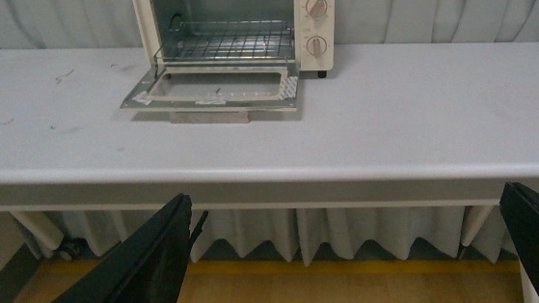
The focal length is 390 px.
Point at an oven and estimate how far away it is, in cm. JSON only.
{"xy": [232, 28], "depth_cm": 83.7}
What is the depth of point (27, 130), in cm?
60.5
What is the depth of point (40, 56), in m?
0.887
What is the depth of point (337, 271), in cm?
117.2
